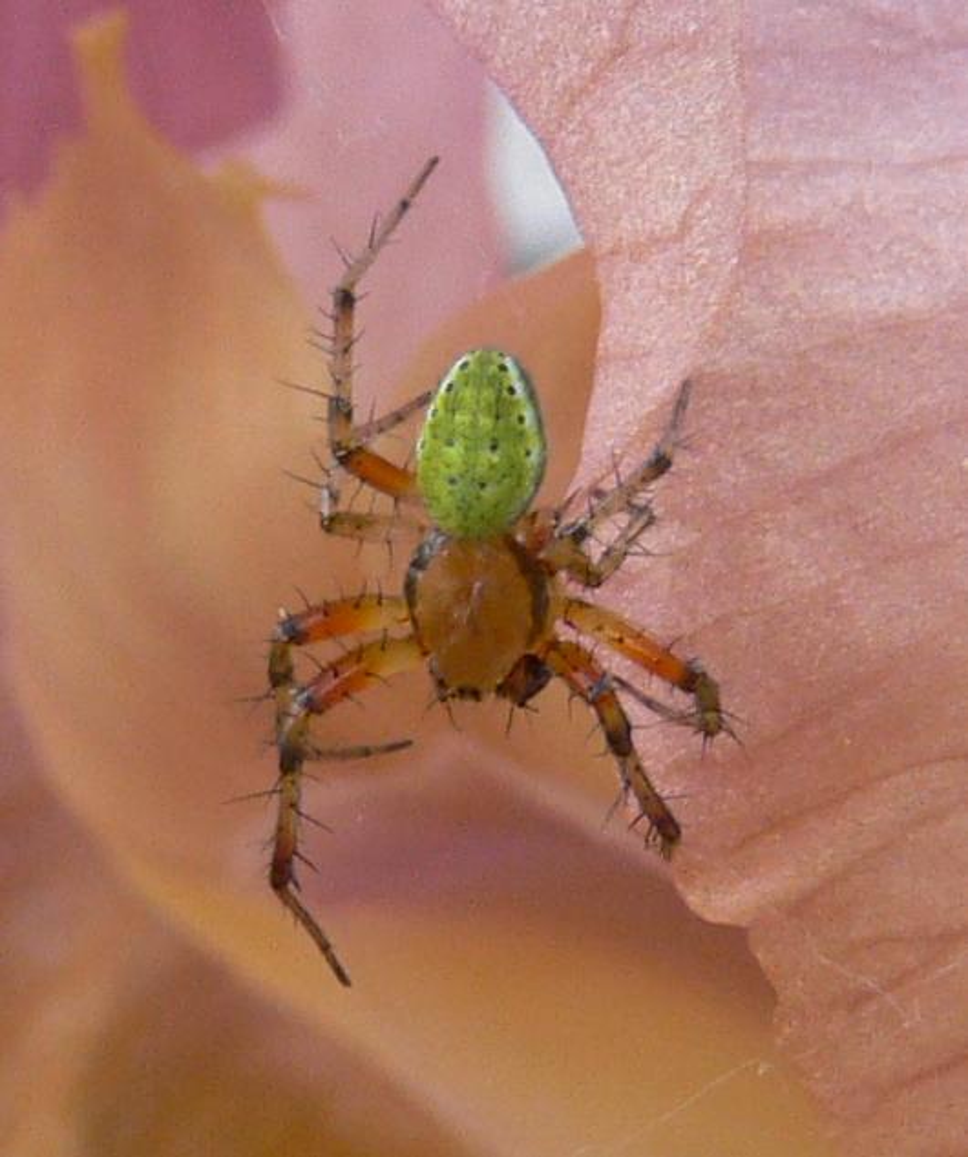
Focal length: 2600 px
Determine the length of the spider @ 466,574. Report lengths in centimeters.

1.1cm

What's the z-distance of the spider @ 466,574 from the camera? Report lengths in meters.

0.034m

